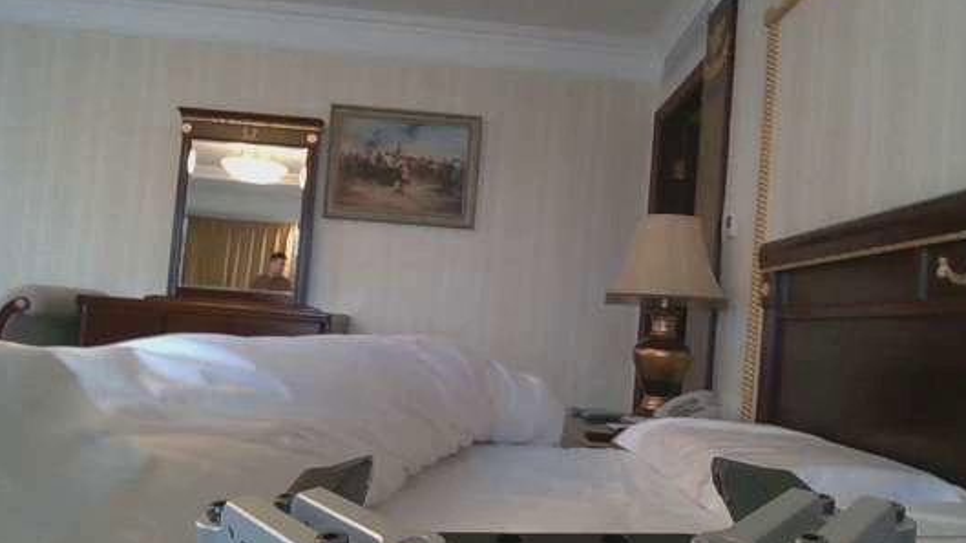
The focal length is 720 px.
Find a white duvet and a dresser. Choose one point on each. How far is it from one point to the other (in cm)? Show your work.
White duvet: at (83, 457), depth ≈ 51.1 cm
Dresser: at (110, 319), depth ≈ 311.8 cm
Gap across the image ≈ 144.6 cm
Depth gap = 311.8 − 51.1 = 260.7 cm
Total distance = √(gap across the image² + depth gap²) = √(144.6² + 260.7²) = 298.1 cm
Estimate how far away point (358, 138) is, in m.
3.60
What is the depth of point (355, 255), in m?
3.59
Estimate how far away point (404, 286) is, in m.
3.60
